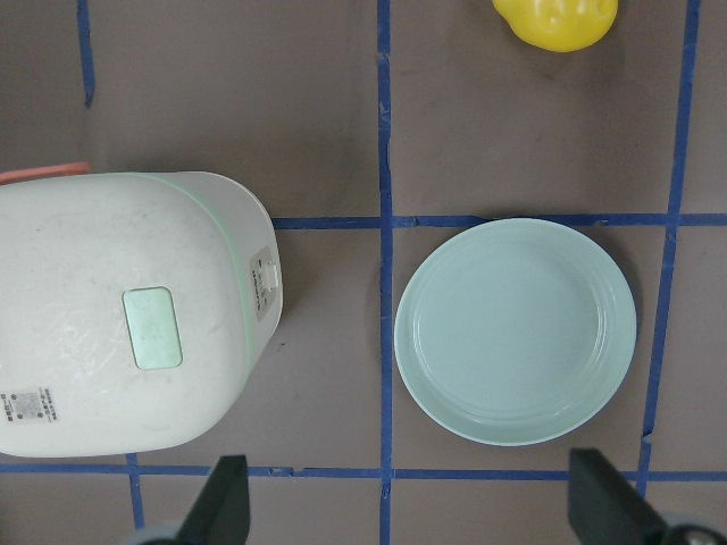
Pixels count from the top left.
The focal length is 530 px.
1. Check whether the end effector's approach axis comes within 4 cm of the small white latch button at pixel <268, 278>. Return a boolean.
false
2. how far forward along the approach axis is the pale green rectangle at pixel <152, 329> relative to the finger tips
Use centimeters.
It's 12.4 cm.
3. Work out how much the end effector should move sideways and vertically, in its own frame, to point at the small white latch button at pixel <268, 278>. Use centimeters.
Go 8.3 cm to the left and 3.4 cm up.
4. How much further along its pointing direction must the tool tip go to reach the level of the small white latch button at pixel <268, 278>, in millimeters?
223 mm more.
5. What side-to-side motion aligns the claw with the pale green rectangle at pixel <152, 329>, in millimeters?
That's 127 mm to the left.
